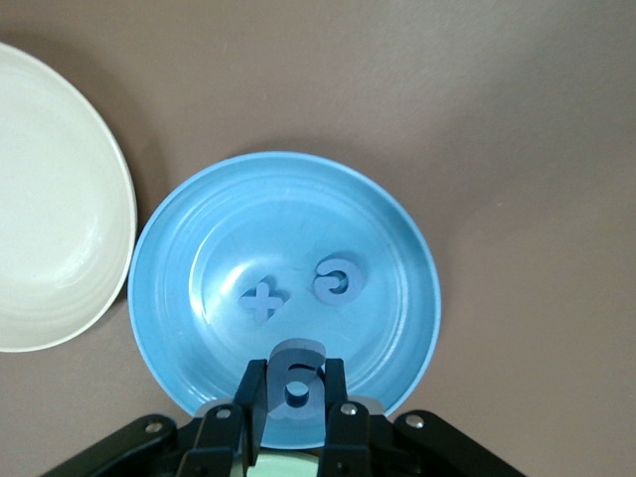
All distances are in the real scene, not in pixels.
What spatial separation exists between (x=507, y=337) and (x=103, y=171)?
11.66 inches

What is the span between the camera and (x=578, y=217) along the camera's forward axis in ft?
0.803

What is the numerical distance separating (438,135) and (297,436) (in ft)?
0.729

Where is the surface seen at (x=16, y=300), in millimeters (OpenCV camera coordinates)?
(-223, 44, 279)

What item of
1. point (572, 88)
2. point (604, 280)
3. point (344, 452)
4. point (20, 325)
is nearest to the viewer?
point (344, 452)

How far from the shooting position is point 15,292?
27.9 centimetres

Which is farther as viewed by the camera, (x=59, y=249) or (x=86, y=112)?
(x=59, y=249)

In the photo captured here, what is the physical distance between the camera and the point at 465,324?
26.5cm

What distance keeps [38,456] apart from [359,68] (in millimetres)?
391

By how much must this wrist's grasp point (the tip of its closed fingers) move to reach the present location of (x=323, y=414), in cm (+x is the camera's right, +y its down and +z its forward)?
(1.3, 5.8, 9.5)

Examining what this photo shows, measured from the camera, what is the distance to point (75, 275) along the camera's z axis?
0.897 feet

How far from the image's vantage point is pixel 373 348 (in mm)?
267

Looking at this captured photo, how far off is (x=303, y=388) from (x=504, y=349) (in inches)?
7.11

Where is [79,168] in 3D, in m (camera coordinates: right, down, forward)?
(-0.163, -0.048, 0.257)

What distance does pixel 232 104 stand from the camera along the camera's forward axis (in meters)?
0.245

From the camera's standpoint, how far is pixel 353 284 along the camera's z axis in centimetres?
25.1

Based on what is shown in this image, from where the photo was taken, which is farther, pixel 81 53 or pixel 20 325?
pixel 20 325

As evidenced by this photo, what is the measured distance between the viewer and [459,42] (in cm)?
22.9

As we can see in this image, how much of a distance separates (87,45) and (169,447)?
25.2cm

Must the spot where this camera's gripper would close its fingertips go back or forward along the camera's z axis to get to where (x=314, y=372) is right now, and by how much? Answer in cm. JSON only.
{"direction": "back", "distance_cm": 2.0}

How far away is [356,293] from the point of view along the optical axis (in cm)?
25.2

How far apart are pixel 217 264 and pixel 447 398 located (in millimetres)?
191

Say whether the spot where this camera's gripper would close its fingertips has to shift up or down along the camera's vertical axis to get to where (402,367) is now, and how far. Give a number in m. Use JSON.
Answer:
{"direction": "down", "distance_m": 0.025}

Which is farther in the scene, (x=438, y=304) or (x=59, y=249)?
(x=59, y=249)

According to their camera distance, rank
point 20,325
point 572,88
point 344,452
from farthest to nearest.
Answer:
point 20,325
point 572,88
point 344,452

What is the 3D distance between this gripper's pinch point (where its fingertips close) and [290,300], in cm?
10.4

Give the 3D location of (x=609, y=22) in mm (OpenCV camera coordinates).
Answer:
(168, -126, 221)
